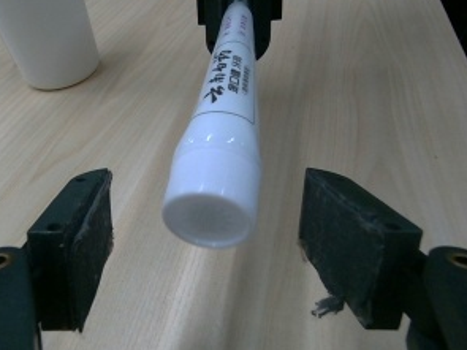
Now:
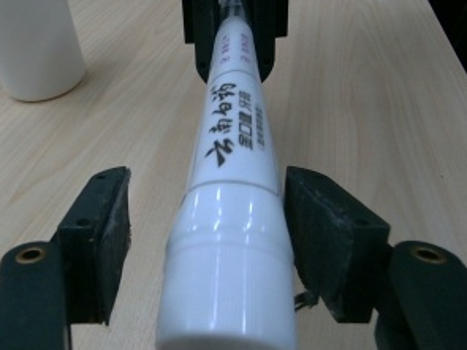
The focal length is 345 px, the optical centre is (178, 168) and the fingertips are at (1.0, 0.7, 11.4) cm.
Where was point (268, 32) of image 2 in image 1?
[266, 17]
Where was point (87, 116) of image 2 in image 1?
[102, 103]
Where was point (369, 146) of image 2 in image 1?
[368, 130]
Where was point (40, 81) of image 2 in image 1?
[57, 70]
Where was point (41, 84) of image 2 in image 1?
[58, 73]
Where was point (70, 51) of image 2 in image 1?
[85, 42]
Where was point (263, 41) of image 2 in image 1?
[263, 25]
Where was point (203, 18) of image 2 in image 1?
[212, 3]
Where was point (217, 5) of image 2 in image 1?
out of view
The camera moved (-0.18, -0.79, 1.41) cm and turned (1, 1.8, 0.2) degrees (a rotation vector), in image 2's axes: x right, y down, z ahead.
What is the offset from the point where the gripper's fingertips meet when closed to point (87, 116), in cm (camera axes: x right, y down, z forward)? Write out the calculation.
Same point in image 1: (102, 103)
Lens distortion: small
Corrected for the turn = (102, 103) rotated by (-1, -1.8, -0.2) degrees = (91, 109)
Shift in y = 109 - 116 = -7 px, too small to triangulate
Estimated depth ≈ 25.5 cm
Right of the camera = (x - centre x) × depth / focal length = (87 - 178) × 25.5 / 345 = -6.7 cm
Down from the camera = (y - centre y) × depth / focal length = (116 - 168) × 25.5 / 345 = -3.8 cm
From the fingertips = (right, down, depth) - fingertips = (-6.7, -3.8, 25.5) - (1.0, 0.7, 11.4) = (-7.7, -4.5, 14.1) cm
Would closing now pinch that exact spot? no
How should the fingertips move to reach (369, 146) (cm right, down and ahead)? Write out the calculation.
Same point in image 1: (368, 130)
Lens distortion: small
Corrected for the turn = (368, 130) rotated by (-1, -1.8, -0.2) degrees = (354, 136)
Shift in x = 354 - 369 = -15 px
Pixels from centre = 354 - 178 = 176 px
Depth = (focal length × move right - pixels from centre × move ahead) / shift = (345 × (-0.18) - 176 × 1.41) / (-15) = (-62.1 - 248.16) / (-15) = -310.26 / (-15) = 20.7 cm
Right of the camera = (x - centre x) × depth / focal length = (369 - 178) × 20.7 / 345 = 11.5 cm
Down from the camera = (y - centre y) × depth / focal length = (146 - 168) × 20.7 / 345 = -1.3 cm
From the fingertips = (right, down, depth) - fingertips = (11.5, -1.3, 20.7) - (1.0, 0.7, 11.4) = (10.5, -2.0, 9.3) cm
Would closing now pinch that exact spot? no
